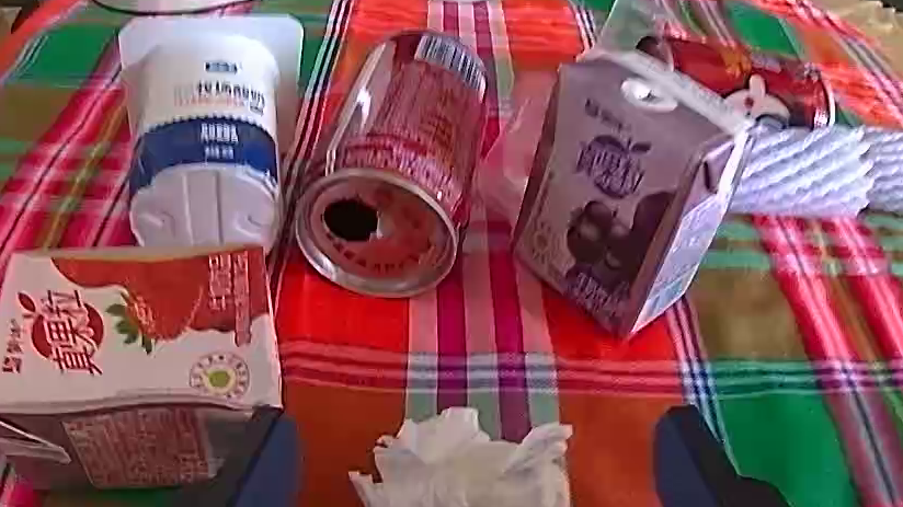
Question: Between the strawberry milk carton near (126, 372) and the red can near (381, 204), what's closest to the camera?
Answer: Looks like the strawberry milk carton.

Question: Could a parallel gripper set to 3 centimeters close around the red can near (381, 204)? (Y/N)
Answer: N

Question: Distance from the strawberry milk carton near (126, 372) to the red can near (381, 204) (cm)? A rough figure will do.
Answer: My estimate is 8 centimeters.

